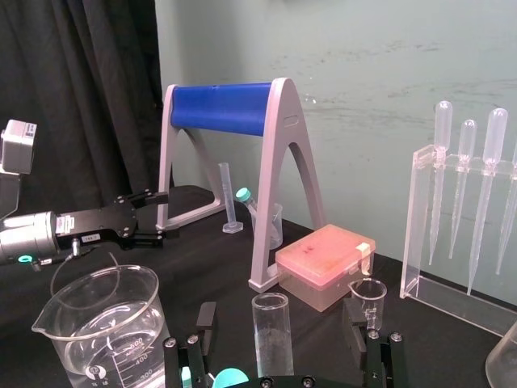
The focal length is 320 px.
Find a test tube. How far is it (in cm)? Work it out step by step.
Location: (232, 226)
Endpoints: (230, 176), (232, 233)
Size in the image = √((232 − 230)² + (233 − 176)²) = 57 px
True size ≈ 11.1 cm
Distance = focal length × true size / size in the image = 320 × 11.1 / 57 = 62.3 cm
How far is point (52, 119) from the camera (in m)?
1.031
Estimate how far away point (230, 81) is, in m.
1.054
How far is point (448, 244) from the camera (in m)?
0.649
